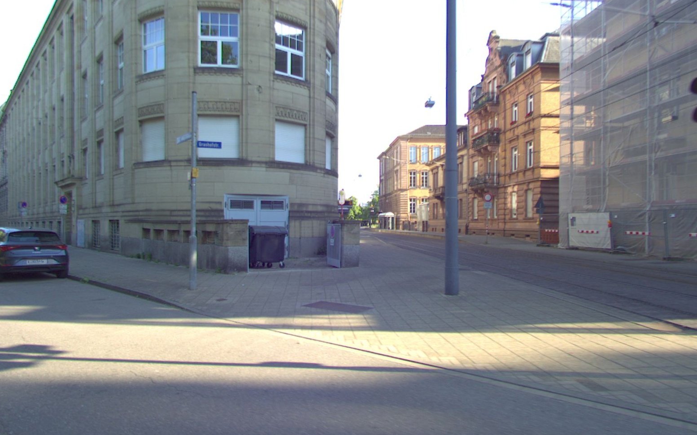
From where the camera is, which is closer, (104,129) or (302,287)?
(302,287)

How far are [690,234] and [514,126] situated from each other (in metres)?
18.3

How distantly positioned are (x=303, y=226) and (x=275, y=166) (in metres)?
2.81

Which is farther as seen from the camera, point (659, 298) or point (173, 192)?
point (173, 192)

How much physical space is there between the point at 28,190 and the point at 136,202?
110 ft

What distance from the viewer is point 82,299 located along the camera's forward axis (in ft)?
31.6

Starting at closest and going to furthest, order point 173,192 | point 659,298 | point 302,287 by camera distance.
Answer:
point 659,298, point 302,287, point 173,192

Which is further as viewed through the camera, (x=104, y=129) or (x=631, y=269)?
(x=104, y=129)

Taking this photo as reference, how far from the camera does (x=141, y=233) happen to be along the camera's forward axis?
58.0 ft

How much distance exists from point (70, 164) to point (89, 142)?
4.68m

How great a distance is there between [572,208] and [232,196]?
732 inches

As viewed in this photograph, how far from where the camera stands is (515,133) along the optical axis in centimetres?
3602

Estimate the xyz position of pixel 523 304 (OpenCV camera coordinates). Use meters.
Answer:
(3.26, 1.58, 8.39)

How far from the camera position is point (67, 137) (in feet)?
95.1

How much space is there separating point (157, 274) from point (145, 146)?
25.5 feet

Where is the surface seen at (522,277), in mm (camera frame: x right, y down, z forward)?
(4680, 1583, 12172)

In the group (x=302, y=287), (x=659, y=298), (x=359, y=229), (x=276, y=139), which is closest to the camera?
(x=659, y=298)

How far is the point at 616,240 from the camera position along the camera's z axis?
71.2 ft

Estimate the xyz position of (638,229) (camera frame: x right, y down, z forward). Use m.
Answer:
(14.26, 0.56, 22.40)

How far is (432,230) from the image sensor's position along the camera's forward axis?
195ft

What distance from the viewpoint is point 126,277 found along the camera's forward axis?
12.8m

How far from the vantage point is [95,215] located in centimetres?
2326

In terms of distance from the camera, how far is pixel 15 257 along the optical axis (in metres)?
11.5
